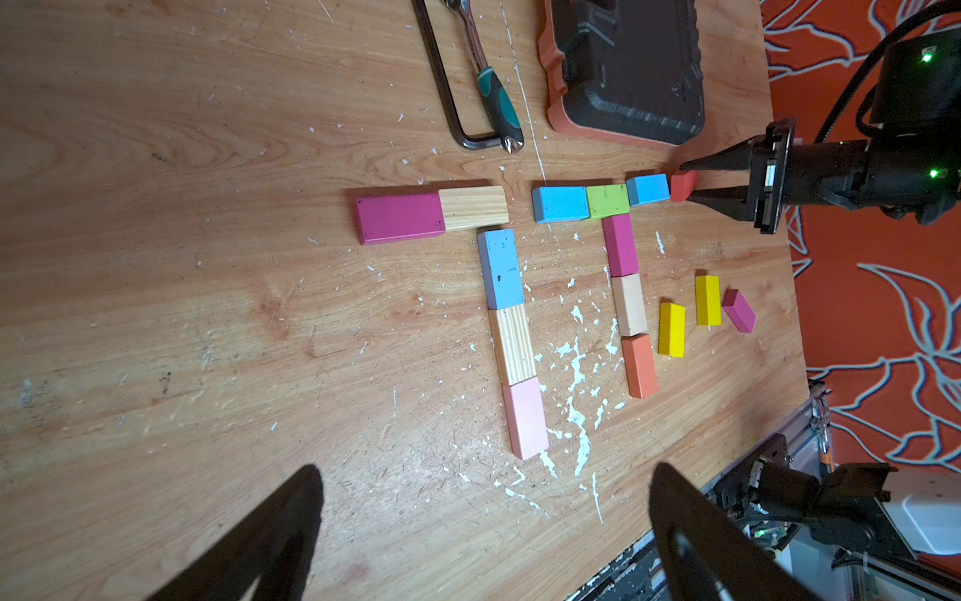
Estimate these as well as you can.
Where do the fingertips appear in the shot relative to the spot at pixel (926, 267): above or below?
Below

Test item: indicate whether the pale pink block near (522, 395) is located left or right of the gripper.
Right

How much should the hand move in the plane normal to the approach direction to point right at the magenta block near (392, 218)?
Left: 2.6 in / up: 1.0 in

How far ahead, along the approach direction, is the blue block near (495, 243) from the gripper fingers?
7.9 in

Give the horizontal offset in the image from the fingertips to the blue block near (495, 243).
Right: 0.3 in

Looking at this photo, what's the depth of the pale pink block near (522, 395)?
11.1 in

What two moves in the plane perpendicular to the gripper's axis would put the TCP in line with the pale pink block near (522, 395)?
Right: 1.2 in / down: 4.5 in

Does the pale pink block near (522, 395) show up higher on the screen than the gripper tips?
Yes

